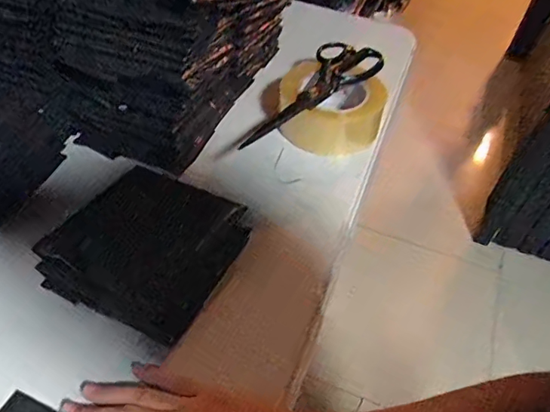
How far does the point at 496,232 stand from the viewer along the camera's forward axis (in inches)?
58.53

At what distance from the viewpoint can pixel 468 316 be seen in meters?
1.500

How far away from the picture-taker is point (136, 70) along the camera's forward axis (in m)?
0.492

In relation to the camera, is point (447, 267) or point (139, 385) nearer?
point (139, 385)

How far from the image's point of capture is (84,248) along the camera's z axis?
449 mm

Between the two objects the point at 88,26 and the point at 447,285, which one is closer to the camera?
the point at 88,26

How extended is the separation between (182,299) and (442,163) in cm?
111.1

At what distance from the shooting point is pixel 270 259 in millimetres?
471

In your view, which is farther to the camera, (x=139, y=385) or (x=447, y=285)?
(x=447, y=285)

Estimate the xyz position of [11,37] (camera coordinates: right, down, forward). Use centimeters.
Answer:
(-25.7, -16.4, 48.7)

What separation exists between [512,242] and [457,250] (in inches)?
6.51

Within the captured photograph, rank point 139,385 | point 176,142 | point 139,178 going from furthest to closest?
point 176,142 → point 139,178 → point 139,385

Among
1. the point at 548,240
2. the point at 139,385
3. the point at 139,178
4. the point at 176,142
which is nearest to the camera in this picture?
the point at 139,385

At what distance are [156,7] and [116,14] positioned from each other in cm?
4.2

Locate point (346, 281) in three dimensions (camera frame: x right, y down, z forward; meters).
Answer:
(0.205, 0.216, 1.460)

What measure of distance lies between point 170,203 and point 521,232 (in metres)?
1.242

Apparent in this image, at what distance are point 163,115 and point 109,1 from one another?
4.65 inches

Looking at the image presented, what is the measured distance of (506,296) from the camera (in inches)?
58.01

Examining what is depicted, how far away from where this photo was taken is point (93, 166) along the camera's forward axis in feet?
1.844

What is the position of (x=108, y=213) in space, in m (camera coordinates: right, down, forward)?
(-0.153, 0.007, 0.456)

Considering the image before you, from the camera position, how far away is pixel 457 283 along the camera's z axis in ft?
4.809

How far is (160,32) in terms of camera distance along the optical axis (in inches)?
18.12

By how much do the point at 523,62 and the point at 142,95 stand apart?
110.5 cm
